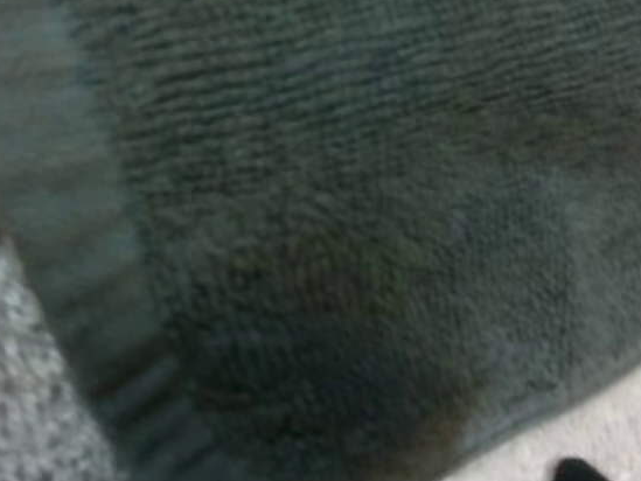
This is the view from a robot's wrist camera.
Prompt: Report the point-to-point distance between the spot at pixel (193, 330) and the spot at pixel (242, 98). Give it in cm.
Response: 3.1

Prompt: What's the depth to the spot at pixel (545, 60)? Give it in cm.
Response: 10.5

Prompt: What's the camera depth reading for the spot at pixel (242, 98)? Give it in cm.
Response: 9.0

Prompt: Calculate the distance from the spot at pixel (144, 239) to the spot at pixel (86, 194). Give it in cm.
Response: 0.9

Prompt: Can you tell how far the spot at pixel (155, 276) is from the camera? Give it in cm.
Response: 9.0

Prompt: Report the depth value at the spot at pixel (237, 102). Give it in cm.
Response: 9.0

Prompt: Is the gap between the camera and the spot at pixel (86, 194) smaller than 19 centimeters? Return a boolean.
Response: True

Prompt: please estimate depth for the spot at pixel (193, 330)
Give it in cm.
Response: 9.5

